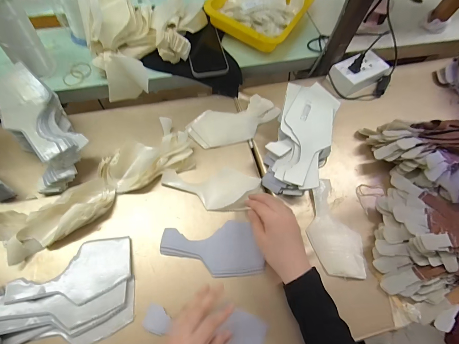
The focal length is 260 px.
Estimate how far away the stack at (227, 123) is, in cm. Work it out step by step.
Edges: (190, 137), (278, 108)
Real span ≈ 19.6 cm
Span in the image = √((278 - 190)² + (137 - 108)²) = 93 px
Depth = focal length · real span / span in the image = 260 · 19.6 / 93 = 54.8 cm
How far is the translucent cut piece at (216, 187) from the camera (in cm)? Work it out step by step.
Edges: (161, 183), (260, 181)
Real span ≈ 18.5 cm
Span in the image = √((260 - 161)² + (183 - 181)²) = 99 px
Depth = focal length · real span / span in the image = 260 · 18.5 / 99 = 48.6 cm
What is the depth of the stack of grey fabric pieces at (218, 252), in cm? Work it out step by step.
Edges: (160, 253), (255, 242)
Real span ≈ 16.5 cm
Span in the image = √((255 - 160)² + (253 - 242)²) = 96 px
Depth = focal length · real span / span in the image = 260 · 16.5 / 96 = 44.7 cm
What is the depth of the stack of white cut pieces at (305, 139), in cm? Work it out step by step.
Edges: (317, 82), (280, 194)
Real span ≈ 22.8 cm
Span in the image = √((317 - 280)² + (194 - 82)²) = 118 px
Depth = focal length · real span / span in the image = 260 · 22.8 / 118 = 50.2 cm
